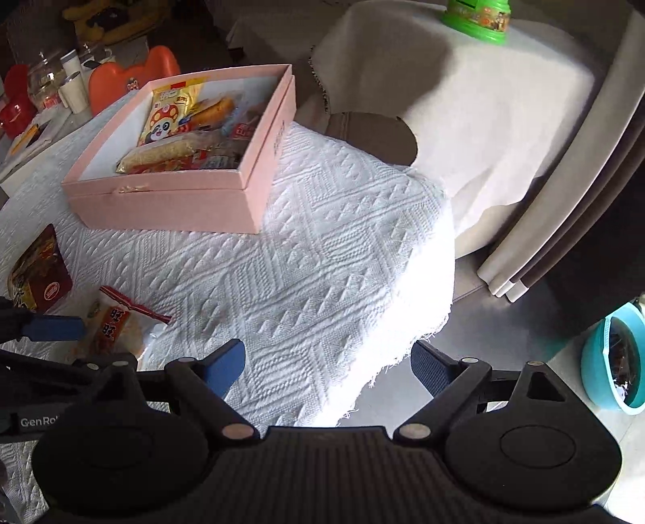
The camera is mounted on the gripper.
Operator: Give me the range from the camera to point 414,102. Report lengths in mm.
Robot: approximately 259 millimeters
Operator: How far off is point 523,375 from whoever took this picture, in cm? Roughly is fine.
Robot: approximately 7 centimeters
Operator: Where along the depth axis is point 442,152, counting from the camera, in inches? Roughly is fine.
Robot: approximately 12 inches
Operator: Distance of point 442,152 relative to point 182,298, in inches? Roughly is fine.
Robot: approximately 12 inches
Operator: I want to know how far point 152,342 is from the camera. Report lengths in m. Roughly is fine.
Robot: approximately 0.19 meters
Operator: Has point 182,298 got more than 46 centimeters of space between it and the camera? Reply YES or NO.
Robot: NO
